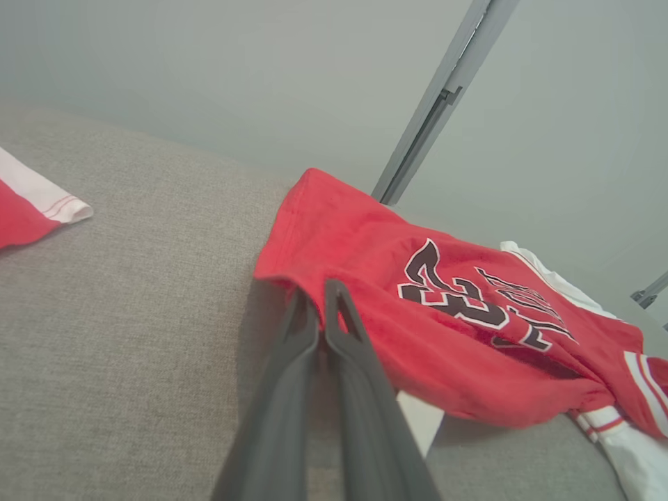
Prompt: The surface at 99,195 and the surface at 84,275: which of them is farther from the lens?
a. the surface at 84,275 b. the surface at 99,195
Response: b

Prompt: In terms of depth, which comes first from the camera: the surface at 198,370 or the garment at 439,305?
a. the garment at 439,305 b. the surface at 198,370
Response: b

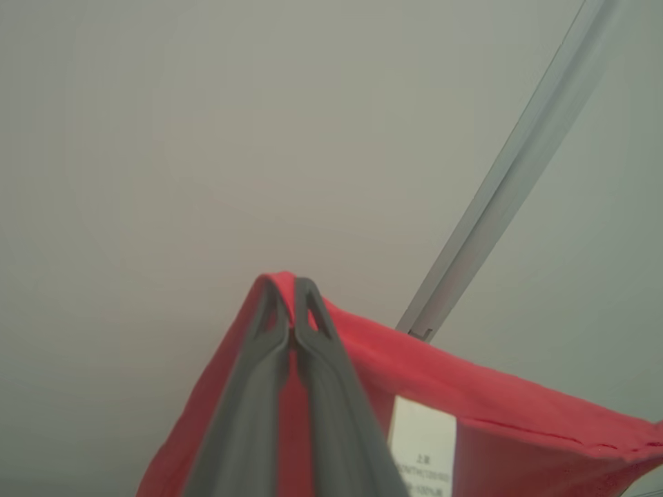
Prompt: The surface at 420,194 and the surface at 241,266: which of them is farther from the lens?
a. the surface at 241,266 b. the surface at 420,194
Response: b

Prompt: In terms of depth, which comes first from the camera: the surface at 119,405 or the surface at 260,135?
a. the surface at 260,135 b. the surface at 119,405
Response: a

